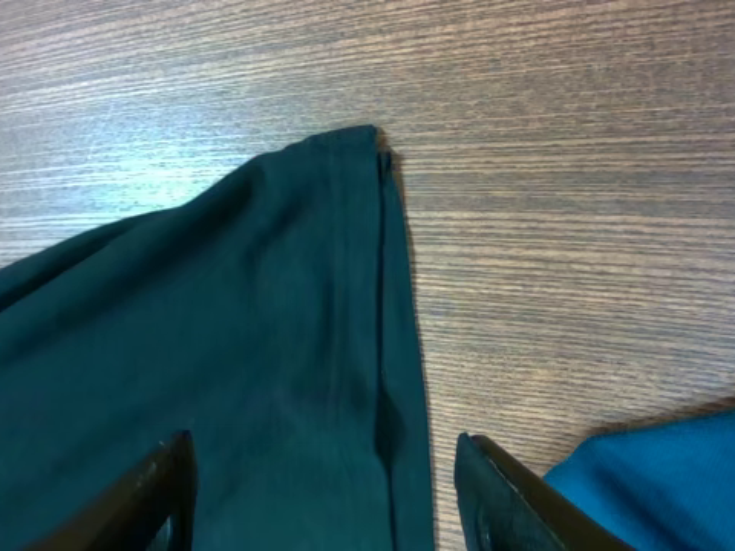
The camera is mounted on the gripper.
forward gap from the fingertips along the gripper's pointing direction to the blue fabric at (x=711, y=482)	38 millimeters
fingertips → the cloth at (x=210, y=320)	136 millimeters
end effector line-up move for the blue fabric at (x=711, y=482)	113 millimeters right; 48 millimeters down
